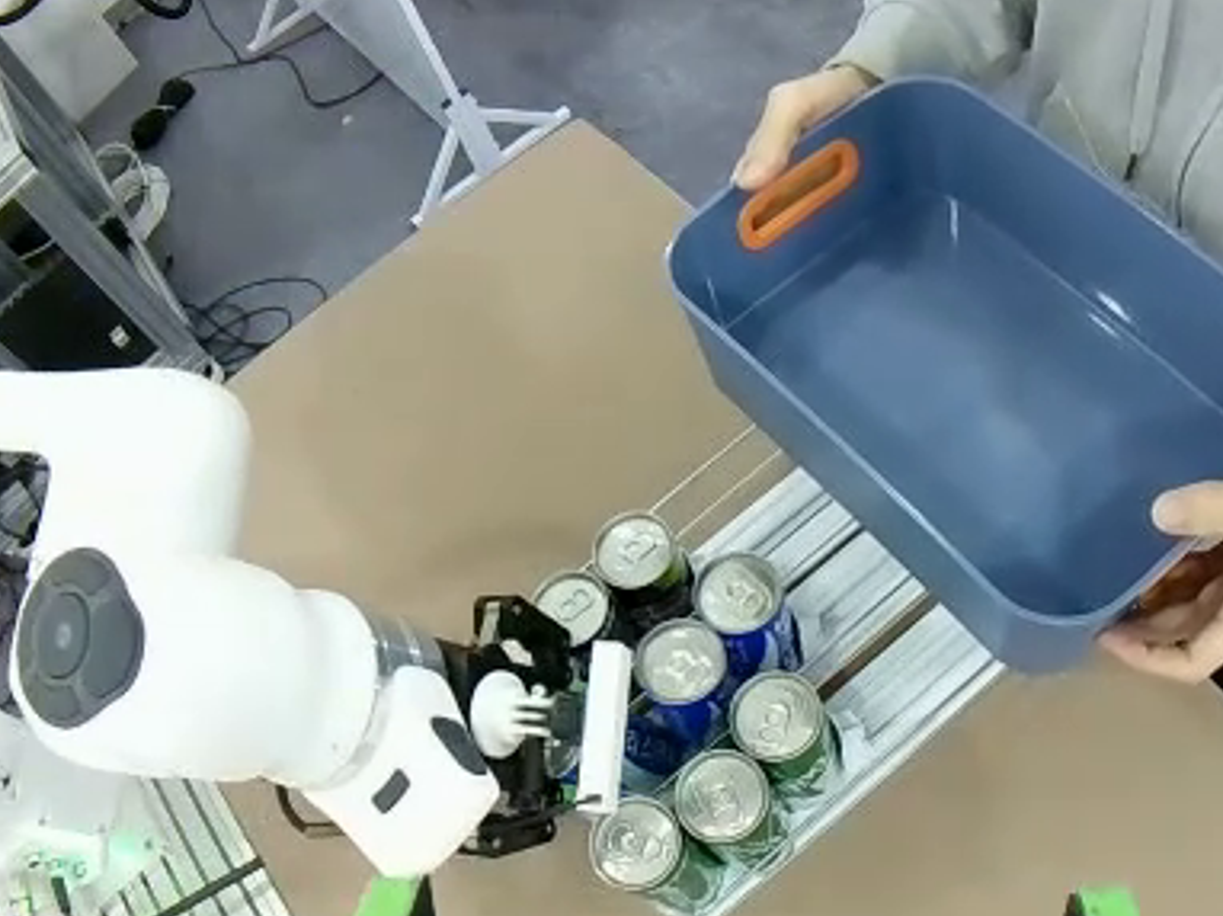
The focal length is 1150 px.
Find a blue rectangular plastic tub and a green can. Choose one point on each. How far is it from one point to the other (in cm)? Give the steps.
Blue rectangular plastic tub: at (962, 328), depth ≈ 62.1 cm
Green can: at (782, 728), depth ≈ 62.4 cm
Offset in the image plane ≈ 24.3 cm
Depth offset = 62.4 − 62.1 = 0.3 cm
Total distance = √(offset in the image plane² + depth offset²) = √(24.3² + 0.3²) = 24.3 cm
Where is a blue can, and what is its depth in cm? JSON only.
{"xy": [741, 600], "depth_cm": 65.8}
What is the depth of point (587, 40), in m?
2.313
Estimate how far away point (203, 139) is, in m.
2.447
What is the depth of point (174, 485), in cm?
47.7
